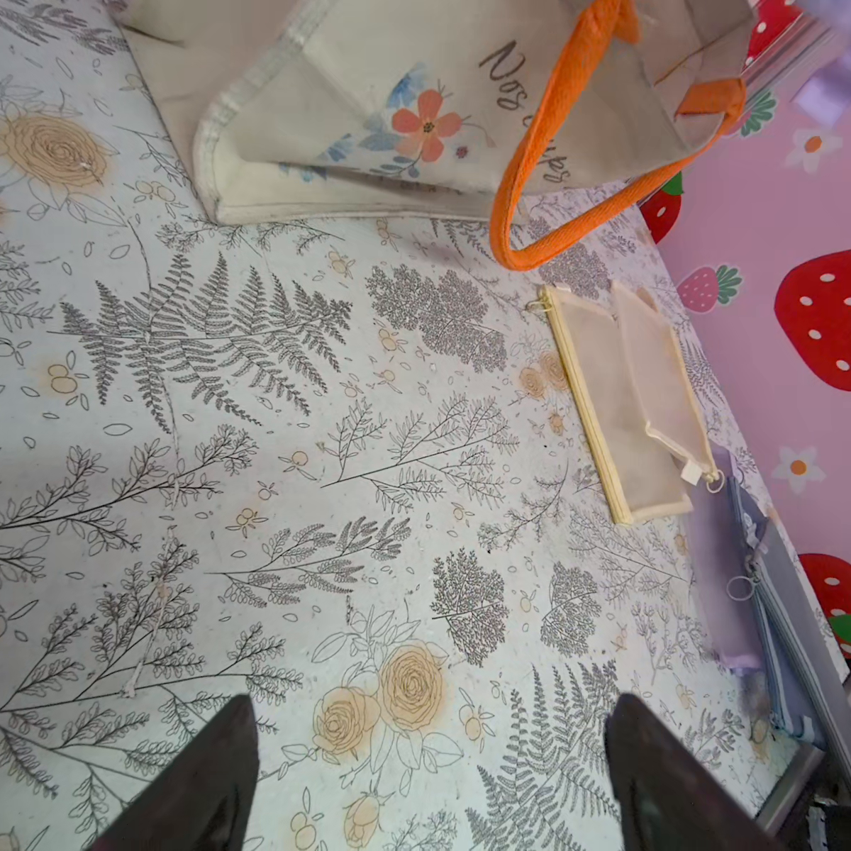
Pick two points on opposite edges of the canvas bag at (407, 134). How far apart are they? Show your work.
Actual size ≈ 32.2 cm
Edges: (169, 134), (718, 134)
Apparent size = 718 - 169 = 549 px
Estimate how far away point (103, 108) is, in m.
0.268
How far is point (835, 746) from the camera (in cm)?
42.2
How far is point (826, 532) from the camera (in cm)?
62.2
